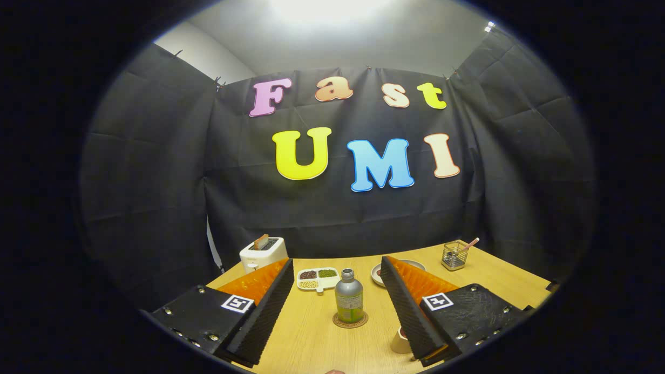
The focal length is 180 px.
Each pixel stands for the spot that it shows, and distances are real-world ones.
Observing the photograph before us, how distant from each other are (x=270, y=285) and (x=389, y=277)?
85mm

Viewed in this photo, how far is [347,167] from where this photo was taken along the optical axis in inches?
33.03

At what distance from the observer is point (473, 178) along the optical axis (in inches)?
30.83

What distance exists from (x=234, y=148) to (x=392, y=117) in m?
0.88

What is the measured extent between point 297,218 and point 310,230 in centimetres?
9.0

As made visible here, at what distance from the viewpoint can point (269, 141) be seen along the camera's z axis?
2.790 feet

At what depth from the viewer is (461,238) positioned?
2.568 feet

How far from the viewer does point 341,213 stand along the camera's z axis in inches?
31.99

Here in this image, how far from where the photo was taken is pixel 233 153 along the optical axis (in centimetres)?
83.4

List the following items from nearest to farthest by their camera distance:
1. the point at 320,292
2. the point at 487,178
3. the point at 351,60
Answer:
the point at 320,292 < the point at 487,178 < the point at 351,60

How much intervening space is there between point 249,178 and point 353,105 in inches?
28.10

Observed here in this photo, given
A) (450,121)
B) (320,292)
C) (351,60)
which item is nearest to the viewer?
(320,292)

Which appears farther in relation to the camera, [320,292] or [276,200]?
[276,200]

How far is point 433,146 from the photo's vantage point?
0.83 metres

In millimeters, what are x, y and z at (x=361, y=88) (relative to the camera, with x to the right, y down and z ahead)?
(171, -683, 899)

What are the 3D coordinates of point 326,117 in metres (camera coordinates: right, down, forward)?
(-0.035, -0.423, 0.880)

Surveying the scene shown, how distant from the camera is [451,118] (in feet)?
2.77

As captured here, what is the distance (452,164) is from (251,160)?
107.7 cm

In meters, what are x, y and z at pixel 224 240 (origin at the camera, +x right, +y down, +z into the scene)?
(-0.589, 0.330, 0.788)

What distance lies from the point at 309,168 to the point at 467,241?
39.65 inches

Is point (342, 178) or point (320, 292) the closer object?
point (320, 292)

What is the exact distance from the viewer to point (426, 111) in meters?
0.87
